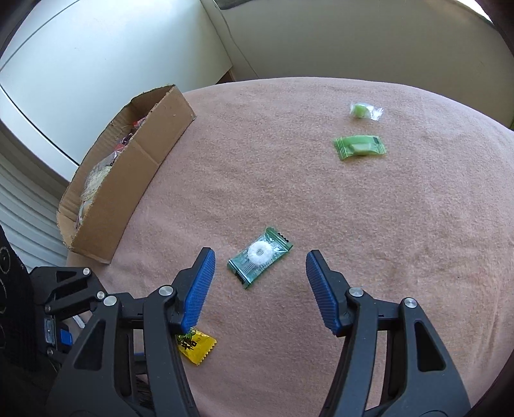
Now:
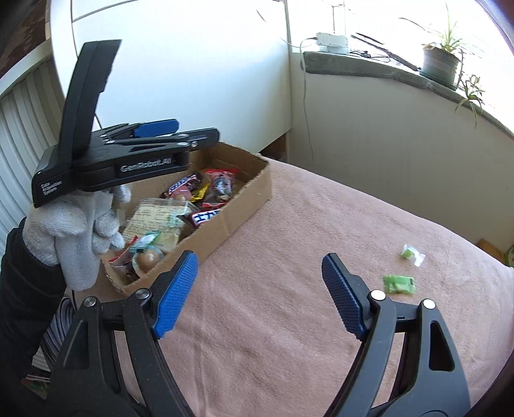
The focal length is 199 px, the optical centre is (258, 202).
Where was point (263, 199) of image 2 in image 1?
[184, 120]
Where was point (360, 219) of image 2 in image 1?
[290, 98]
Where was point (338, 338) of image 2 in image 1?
[285, 231]
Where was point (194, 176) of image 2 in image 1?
[130, 133]
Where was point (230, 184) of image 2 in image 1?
hidden
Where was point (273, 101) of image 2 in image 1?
[200, 46]
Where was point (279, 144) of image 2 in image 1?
hidden
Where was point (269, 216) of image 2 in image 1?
[193, 132]
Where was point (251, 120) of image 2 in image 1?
[182, 71]
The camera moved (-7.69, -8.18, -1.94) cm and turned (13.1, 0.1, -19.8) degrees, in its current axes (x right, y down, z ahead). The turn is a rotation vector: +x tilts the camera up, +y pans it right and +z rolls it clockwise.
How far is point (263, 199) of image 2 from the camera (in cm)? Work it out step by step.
Match in image 1: (184, 120)
Lens distortion: too large to triangulate
Estimated depth ≈ 29.0 cm
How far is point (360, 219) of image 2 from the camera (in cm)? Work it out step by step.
Match in image 1: (290, 98)
Lens distortion: too large to triangulate
Estimated depth ≈ 26.1 cm
